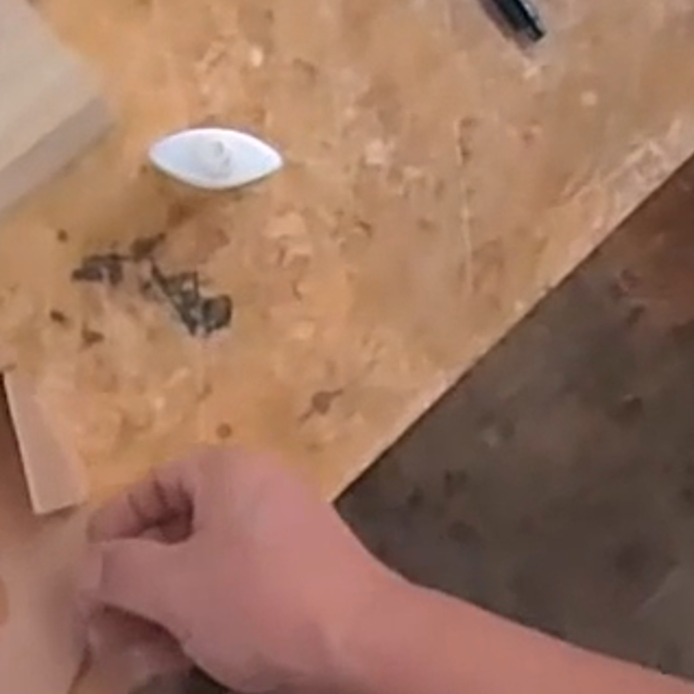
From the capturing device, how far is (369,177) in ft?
1.891

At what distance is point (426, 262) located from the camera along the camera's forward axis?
1.896 ft

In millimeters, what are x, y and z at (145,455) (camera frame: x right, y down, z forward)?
(-82, 43, 563)

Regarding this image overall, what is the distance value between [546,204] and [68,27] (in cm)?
21.5

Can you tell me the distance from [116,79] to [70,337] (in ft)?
0.354

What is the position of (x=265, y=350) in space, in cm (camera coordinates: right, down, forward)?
(-3.4, 0.1, 57.4)

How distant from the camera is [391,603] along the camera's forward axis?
454 mm

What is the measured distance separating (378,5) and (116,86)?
11.6 centimetres

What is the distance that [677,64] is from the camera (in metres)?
0.591

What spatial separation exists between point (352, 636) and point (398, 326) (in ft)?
0.527

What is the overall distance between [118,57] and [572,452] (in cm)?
87.0

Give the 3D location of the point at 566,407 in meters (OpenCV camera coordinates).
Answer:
(0.214, 0.058, 1.340)

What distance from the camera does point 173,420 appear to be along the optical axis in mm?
566

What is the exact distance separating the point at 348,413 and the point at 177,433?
7.1 centimetres

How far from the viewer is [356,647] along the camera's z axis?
1.492ft

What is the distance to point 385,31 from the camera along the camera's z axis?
0.575m

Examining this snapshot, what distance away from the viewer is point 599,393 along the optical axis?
134.3 cm

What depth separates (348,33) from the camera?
57.4cm
